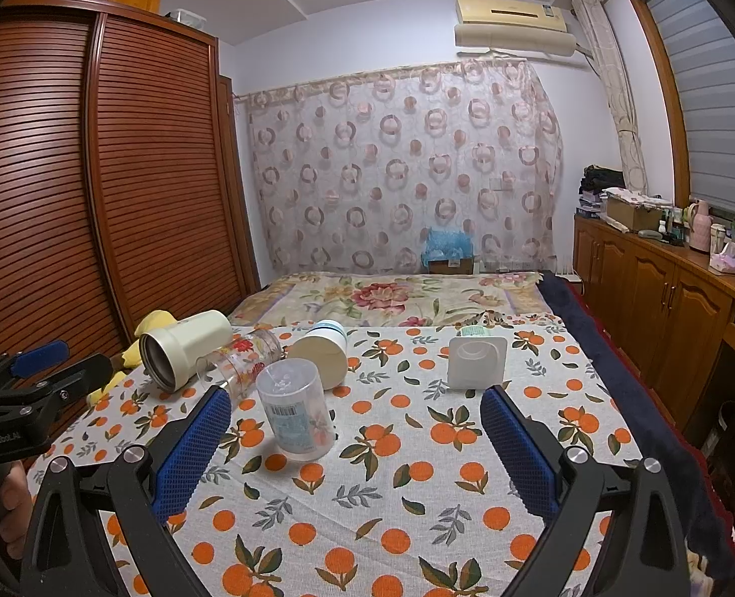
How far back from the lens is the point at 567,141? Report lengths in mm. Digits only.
1644

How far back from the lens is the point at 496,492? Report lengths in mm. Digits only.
193

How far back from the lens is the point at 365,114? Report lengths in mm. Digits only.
1906

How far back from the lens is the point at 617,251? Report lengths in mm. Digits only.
1296

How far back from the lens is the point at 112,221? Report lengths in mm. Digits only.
715

